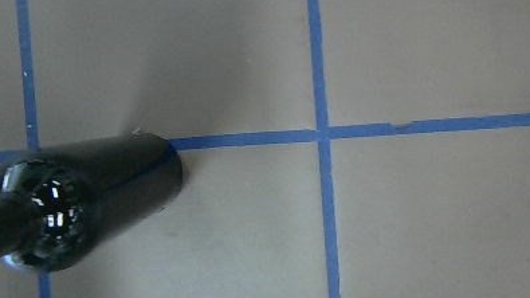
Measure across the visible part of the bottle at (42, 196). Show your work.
Physical span ≈ 6.7 cm
Edges: (35, 152), (55, 270)
Span in the image = √((55 − 35)² + (270 − 152)²) = 120 px
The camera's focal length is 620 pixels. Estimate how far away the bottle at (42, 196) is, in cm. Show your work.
Depth = focal length × physical span ÷ span in the image = 620 × 6.7 ÷ 120 = 34.6 cm
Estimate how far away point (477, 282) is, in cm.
48.8
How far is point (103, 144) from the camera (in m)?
0.422
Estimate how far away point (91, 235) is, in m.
0.349
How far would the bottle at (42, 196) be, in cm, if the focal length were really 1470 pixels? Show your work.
Depth = focal length × physical span ÷ span in the image = 1470 × 6.7 ÷ 120 = 82.1 cm
